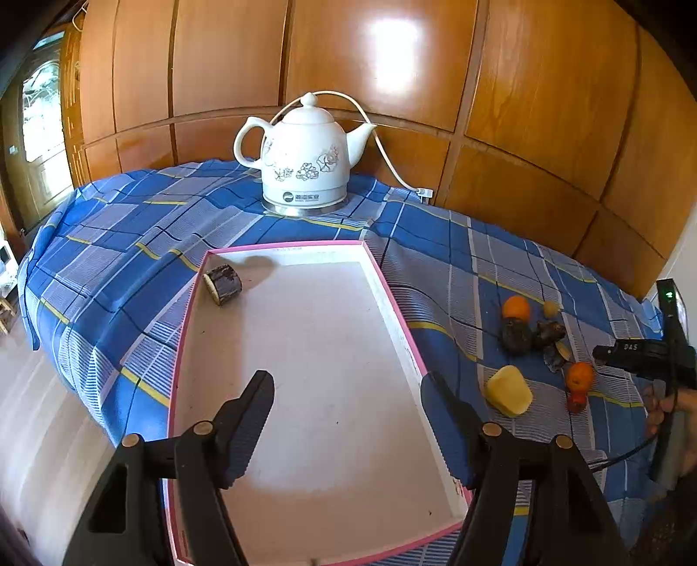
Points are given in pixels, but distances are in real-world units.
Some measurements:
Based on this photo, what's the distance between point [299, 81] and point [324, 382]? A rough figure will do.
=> 59 cm
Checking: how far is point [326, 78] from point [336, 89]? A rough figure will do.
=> 3 cm
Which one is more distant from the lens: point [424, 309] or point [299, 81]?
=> point [299, 81]
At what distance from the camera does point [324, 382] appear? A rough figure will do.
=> 21 cm
